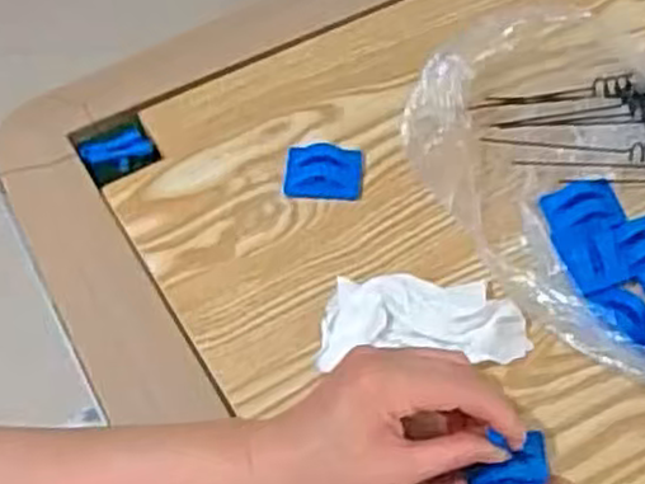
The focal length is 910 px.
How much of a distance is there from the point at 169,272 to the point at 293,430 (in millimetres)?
152

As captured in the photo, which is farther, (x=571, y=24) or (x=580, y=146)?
(x=571, y=24)

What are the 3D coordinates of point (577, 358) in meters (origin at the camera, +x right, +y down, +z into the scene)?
(0.139, 0.063, 0.478)

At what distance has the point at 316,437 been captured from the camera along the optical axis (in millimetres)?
409

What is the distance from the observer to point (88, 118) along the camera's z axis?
60.7cm

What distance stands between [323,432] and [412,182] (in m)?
0.199

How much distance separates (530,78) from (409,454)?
0.299 meters

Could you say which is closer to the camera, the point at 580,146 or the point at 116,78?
the point at 580,146

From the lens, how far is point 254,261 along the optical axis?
1.755 feet

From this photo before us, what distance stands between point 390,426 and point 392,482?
0.026 meters

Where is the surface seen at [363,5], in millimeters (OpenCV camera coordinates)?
(32, -160, 652)

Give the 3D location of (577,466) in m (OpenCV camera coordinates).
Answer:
(0.131, 0.116, 0.446)

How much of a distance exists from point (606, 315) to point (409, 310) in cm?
10.6

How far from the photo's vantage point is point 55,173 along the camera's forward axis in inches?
23.38

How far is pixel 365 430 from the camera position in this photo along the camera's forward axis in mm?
402

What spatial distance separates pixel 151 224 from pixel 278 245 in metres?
0.075

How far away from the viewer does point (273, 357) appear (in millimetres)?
496

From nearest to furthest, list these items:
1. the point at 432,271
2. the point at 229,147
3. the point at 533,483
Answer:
1. the point at 533,483
2. the point at 432,271
3. the point at 229,147

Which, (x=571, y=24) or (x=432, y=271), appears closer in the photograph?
(x=432, y=271)

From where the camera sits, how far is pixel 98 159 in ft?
1.956

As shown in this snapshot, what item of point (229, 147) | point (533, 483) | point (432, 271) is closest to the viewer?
point (533, 483)

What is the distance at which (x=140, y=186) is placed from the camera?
567 mm

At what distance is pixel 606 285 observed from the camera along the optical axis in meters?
0.493
